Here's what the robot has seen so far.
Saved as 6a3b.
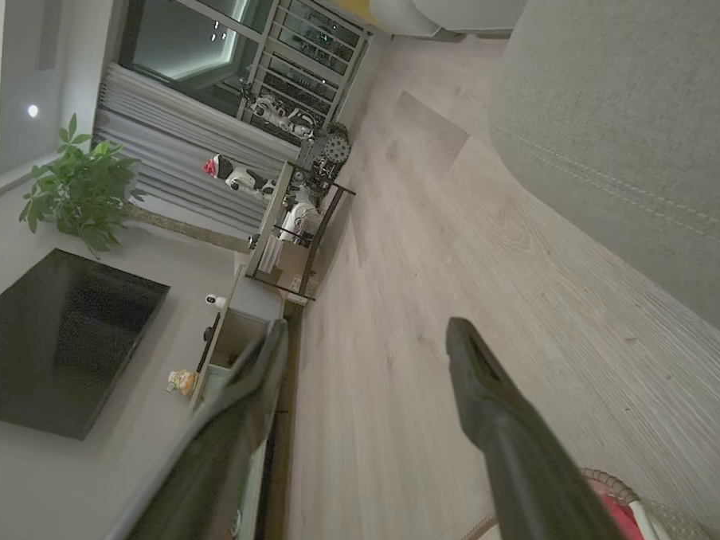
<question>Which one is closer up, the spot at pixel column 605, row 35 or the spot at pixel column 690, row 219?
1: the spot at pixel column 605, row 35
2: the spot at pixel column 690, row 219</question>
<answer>2</answer>
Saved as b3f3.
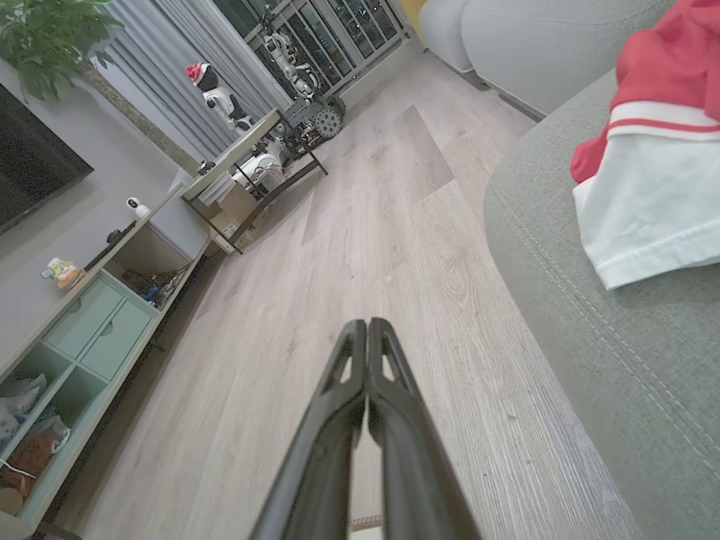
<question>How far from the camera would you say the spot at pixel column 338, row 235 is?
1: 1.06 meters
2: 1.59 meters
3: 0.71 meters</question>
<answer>2</answer>
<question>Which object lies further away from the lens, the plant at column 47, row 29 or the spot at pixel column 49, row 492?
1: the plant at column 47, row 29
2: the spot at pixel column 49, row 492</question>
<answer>1</answer>
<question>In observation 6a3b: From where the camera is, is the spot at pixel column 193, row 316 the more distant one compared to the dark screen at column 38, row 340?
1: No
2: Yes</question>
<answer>2</answer>
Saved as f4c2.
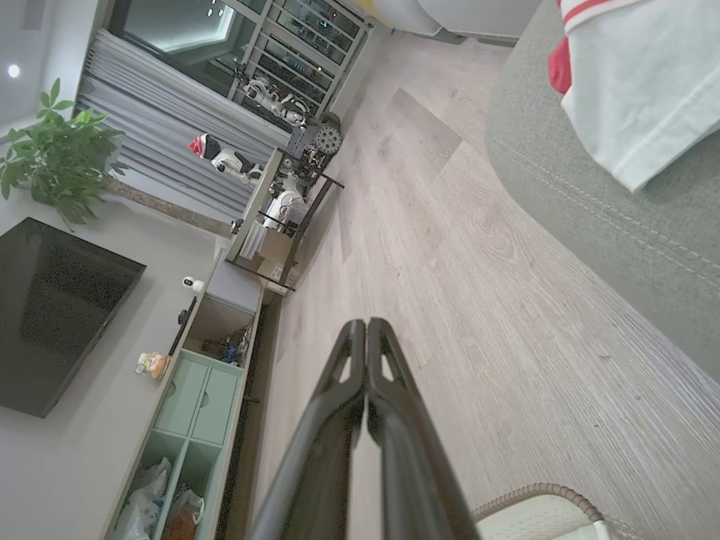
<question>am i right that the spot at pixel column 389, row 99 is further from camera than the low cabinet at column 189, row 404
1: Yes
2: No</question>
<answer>1</answer>
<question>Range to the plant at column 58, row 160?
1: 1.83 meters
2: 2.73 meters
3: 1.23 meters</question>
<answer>2</answer>
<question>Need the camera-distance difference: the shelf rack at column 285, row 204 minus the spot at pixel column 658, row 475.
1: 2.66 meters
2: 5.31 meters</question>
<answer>1</answer>
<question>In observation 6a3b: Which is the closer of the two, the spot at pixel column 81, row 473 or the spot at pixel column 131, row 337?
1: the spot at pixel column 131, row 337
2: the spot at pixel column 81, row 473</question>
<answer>2</answer>
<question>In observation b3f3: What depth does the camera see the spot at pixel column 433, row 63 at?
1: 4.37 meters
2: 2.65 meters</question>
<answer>2</answer>
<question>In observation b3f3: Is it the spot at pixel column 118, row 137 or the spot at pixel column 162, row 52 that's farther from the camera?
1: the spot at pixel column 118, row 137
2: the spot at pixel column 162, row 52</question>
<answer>2</answer>
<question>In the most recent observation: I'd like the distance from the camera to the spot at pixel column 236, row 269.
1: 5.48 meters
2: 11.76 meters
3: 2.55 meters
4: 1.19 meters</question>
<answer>3</answer>
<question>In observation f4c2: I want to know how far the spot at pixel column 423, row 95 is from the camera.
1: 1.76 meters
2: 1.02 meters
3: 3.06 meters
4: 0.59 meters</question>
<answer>1</answer>
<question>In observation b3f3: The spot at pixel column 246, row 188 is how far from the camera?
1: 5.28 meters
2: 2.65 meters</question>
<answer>2</answer>
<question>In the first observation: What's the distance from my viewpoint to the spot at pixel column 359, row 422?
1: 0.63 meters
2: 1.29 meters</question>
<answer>2</answer>
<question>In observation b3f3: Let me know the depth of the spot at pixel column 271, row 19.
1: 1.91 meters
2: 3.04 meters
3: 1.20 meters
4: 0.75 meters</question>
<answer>2</answer>
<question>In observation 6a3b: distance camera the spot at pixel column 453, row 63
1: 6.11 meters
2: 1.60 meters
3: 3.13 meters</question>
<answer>2</answer>
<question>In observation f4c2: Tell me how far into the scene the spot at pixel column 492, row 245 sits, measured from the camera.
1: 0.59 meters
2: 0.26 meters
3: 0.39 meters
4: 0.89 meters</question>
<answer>4</answer>
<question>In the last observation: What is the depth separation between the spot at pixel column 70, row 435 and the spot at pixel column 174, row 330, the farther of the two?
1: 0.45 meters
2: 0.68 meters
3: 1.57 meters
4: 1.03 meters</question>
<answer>2</answer>
